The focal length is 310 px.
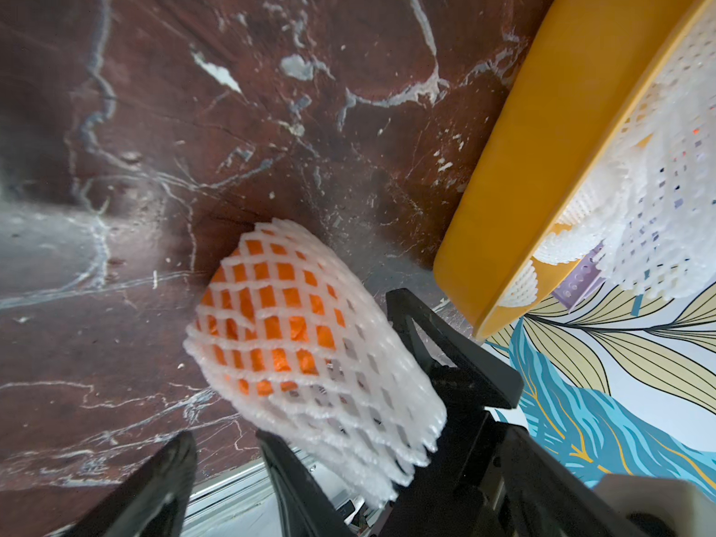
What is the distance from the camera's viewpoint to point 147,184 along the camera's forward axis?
0.10 metres

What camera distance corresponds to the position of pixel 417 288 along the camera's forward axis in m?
0.29

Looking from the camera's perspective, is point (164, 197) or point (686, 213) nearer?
point (164, 197)

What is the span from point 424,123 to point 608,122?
0.08 m

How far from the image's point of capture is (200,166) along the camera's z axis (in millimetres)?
110

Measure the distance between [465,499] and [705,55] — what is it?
22.5cm

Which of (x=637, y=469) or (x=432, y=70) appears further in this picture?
(x=637, y=469)

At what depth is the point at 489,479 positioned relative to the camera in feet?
0.48

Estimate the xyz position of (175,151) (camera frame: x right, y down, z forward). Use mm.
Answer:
(-62, -37, 102)

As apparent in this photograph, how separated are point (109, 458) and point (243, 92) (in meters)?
0.21

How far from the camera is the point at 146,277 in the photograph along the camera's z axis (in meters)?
0.12

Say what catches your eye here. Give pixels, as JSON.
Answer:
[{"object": "white foam net", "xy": [328, 399]}]

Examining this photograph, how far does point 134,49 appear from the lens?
8.2 cm

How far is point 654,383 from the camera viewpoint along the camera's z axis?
533mm

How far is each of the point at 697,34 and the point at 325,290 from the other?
0.689ft

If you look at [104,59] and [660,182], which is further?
[660,182]

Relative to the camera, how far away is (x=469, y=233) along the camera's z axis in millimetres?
223

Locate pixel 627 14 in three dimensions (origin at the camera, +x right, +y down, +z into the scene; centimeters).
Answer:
(11.5, -10.2, 13.6)
